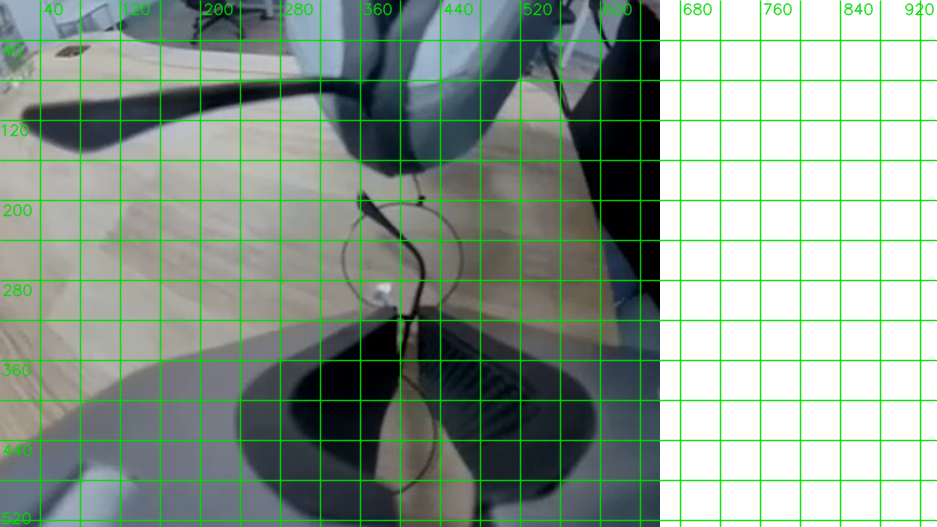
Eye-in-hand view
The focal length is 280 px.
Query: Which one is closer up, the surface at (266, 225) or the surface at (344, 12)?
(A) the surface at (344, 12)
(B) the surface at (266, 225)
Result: A
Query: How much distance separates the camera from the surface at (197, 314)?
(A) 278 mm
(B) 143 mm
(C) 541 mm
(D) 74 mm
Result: B
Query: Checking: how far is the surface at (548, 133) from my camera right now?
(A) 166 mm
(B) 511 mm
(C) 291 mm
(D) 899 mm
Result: A
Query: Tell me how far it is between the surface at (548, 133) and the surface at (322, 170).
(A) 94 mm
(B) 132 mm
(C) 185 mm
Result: C
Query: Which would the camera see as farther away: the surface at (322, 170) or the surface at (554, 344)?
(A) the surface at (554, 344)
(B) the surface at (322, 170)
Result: B
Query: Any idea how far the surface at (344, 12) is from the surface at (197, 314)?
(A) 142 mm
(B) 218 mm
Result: A
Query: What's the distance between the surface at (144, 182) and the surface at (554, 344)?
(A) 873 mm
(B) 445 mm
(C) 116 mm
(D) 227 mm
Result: D
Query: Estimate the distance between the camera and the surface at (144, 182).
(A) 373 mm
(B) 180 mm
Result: B
